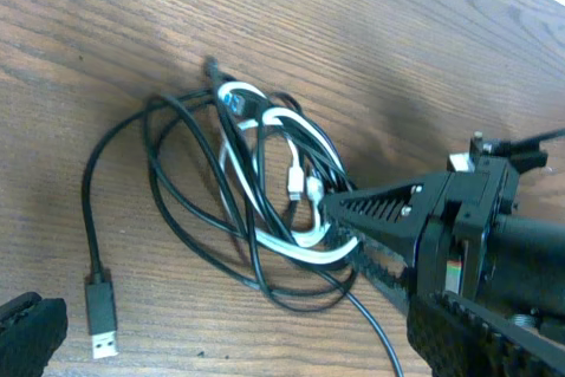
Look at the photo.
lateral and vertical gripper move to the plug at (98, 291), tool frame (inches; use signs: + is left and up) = 3.1, -3.1
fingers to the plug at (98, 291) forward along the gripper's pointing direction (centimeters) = 9.5
